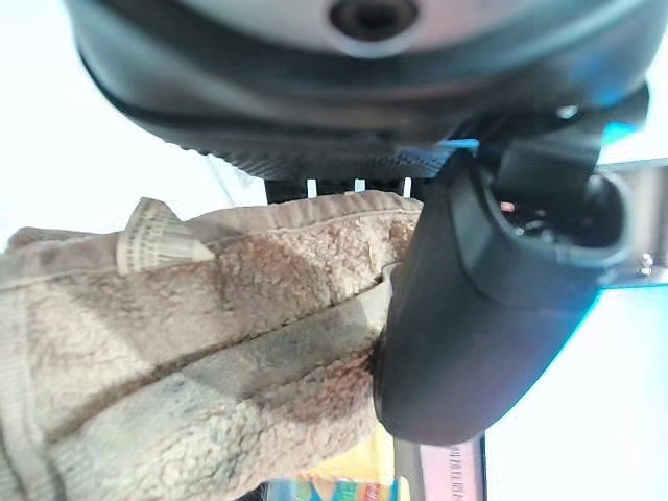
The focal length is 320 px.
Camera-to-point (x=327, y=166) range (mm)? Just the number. 80
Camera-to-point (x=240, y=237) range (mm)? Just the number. 86
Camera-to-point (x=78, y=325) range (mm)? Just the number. 86
